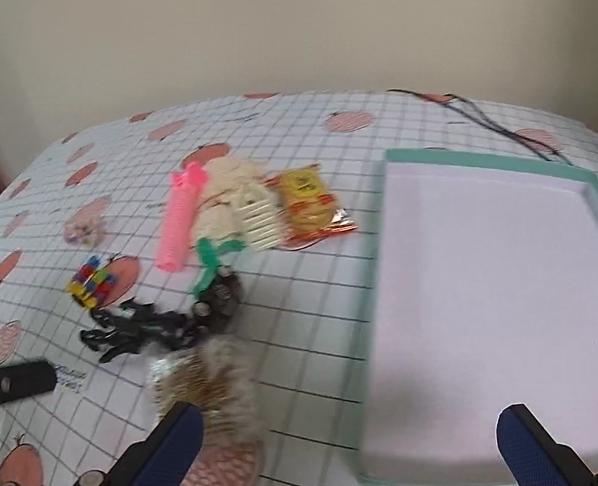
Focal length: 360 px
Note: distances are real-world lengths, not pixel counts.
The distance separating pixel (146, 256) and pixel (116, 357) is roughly 11.3 centimetres.
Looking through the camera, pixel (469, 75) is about 49.7 centimetres away.
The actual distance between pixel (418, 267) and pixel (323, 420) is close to 13.5 centimetres.
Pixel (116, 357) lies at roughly 25.5 centimetres from the camera.
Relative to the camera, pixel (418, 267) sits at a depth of 25.8 centimetres.
